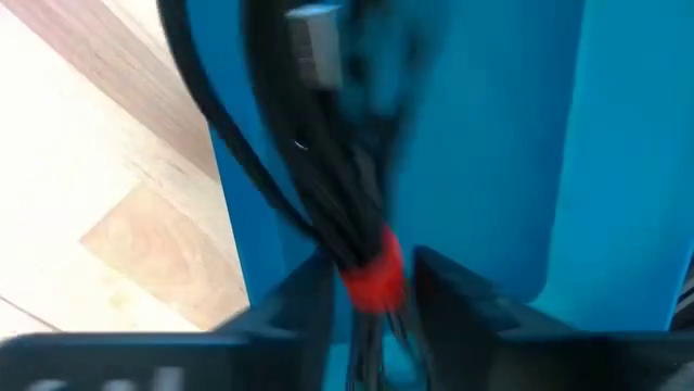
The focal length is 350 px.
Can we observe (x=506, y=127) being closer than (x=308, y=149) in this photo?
No

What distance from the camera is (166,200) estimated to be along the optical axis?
0.573ft

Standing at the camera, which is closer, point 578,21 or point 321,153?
point 321,153

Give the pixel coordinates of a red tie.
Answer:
(377,286)

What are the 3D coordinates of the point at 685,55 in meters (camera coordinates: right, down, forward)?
(0.141, -0.058, 0.144)

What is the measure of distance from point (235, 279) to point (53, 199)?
9.5 centimetres

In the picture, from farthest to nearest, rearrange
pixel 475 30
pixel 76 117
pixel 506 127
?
pixel 506 127
pixel 475 30
pixel 76 117

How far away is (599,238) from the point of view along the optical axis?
0.200 m

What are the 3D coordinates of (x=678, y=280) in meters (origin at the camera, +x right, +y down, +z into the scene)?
(0.159, 0.039, 0.166)

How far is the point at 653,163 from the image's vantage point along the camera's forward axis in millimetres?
164

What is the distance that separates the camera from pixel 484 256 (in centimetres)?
22.3

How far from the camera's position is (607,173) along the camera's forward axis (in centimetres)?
18.7

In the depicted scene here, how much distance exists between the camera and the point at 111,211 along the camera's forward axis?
0.171m

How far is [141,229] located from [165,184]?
28 mm

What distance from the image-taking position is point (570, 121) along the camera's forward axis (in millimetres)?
198

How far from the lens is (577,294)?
0.724 ft

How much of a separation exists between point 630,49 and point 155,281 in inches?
10.39
